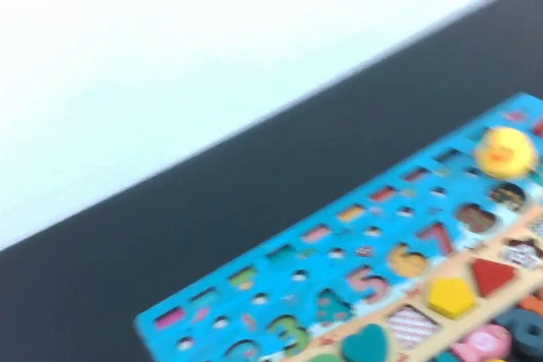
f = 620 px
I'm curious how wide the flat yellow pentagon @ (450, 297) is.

Probably around 3.6 cm.

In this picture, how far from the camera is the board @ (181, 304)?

The camera is 52.6 cm from the board @ (181, 304).

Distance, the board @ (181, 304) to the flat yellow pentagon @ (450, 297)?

Roughly 22.3 cm in a straight line.

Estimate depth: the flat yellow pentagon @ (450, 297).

Somewhere near 47.2 cm.

